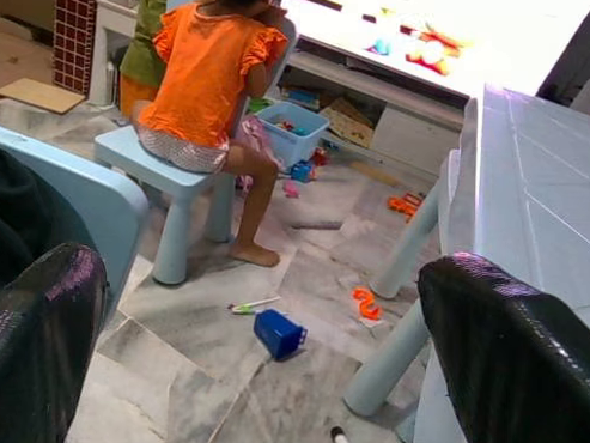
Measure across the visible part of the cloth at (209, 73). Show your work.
True span ≈ 28.5 cm
Endpoints: (187, 139), (229, 16)
Span in pixels = √((229 − 187)² + (139 − 16)²) = 130 px
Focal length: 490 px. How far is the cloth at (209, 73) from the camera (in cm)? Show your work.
Depth = focal length × true span ÷ span in pixels = 490 × 28.5 ÷ 130 = 107.4 cm
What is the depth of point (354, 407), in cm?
104.1
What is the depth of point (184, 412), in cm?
97.2
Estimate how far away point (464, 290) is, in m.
0.085
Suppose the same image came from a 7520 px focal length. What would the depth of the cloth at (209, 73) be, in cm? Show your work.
Depth = focal length × true span ÷ span in pixels = 7520 × 28.5 ÷ 130 = 1648.6 cm
